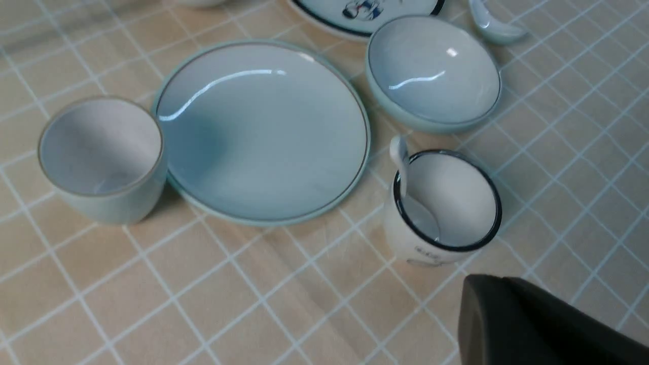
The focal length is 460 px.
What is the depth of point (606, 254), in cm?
40.8
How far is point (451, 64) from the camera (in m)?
0.468
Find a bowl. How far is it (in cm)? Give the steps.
Position in the image: (431, 70)
Opposite edges: (368, 44), (494, 107)
Size in the image = √((494 − 368)² + (107 − 44)²) = 141 px
Actual size ≈ 13.5 cm
Distance from the camera = focal length × actual size / size in the image = 460 × 13.5 / 141 = 44.0 cm
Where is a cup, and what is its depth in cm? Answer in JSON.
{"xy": [102, 161], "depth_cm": 32.9}
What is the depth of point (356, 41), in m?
0.473
